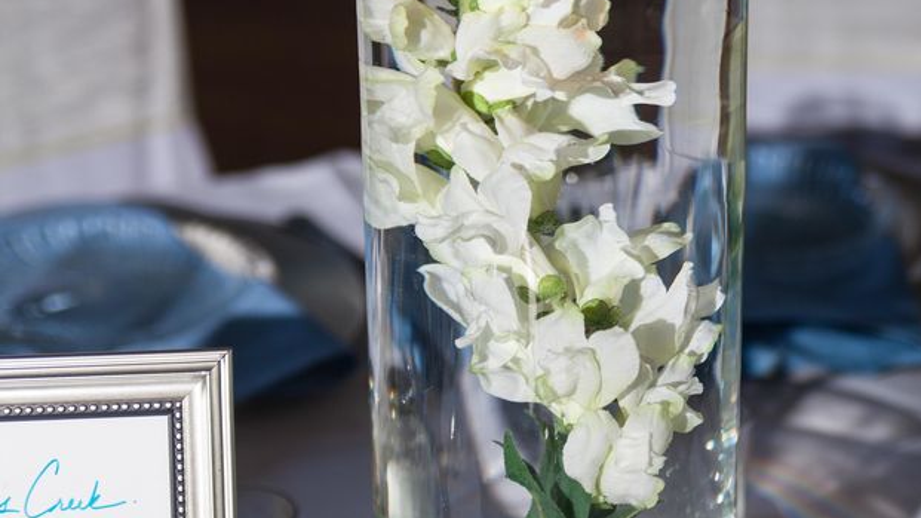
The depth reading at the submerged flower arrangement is 0.88 meters.
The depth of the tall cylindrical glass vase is 0.88 meters.
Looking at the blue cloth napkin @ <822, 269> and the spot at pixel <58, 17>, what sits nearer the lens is the blue cloth napkin @ <822, 269>.
